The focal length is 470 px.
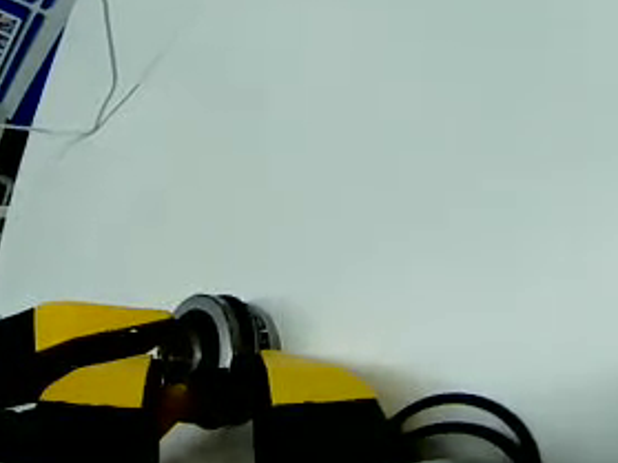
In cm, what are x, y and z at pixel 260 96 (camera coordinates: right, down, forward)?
(-1.9, -5.5, 18.5)

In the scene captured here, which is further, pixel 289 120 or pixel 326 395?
pixel 289 120

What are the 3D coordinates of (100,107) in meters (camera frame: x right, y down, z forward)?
(-0.176, -0.103, 0.360)

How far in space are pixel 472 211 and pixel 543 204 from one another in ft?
0.06

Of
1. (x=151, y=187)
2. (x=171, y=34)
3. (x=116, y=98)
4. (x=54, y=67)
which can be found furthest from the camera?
(x=54, y=67)

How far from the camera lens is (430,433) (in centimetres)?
9.5

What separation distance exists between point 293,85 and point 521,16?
92 mm

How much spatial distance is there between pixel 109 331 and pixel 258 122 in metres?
0.10

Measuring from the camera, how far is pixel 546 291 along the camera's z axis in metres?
0.09

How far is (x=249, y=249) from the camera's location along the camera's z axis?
16.4cm

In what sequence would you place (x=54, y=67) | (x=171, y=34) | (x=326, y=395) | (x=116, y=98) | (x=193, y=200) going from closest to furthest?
(x=326, y=395)
(x=193, y=200)
(x=171, y=34)
(x=116, y=98)
(x=54, y=67)

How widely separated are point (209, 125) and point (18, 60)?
10.638 ft

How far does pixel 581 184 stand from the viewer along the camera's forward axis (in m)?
0.09

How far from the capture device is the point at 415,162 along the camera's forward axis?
0.403ft

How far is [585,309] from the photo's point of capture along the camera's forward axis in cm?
8.2

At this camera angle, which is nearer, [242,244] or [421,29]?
[421,29]

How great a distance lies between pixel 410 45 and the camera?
133mm

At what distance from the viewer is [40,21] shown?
7.605 feet

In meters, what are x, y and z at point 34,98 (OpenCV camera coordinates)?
(-2.038, -0.947, 2.953)

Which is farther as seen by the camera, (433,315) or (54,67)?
(54,67)

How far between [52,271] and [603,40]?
1.212 feet

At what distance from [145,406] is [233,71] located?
166 millimetres

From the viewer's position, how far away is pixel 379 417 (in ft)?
0.28
